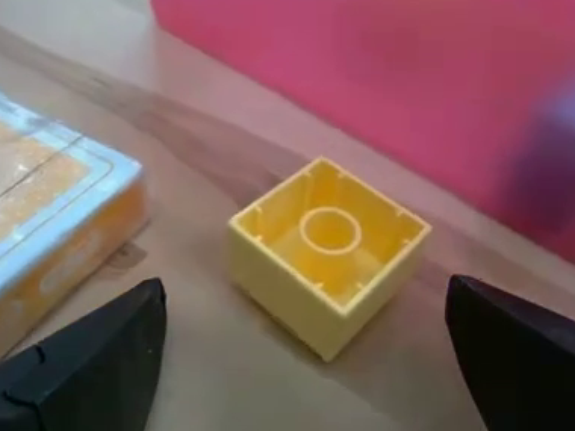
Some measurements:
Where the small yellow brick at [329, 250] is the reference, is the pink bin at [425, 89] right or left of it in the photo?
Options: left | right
right
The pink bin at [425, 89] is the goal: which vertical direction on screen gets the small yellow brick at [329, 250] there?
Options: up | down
up
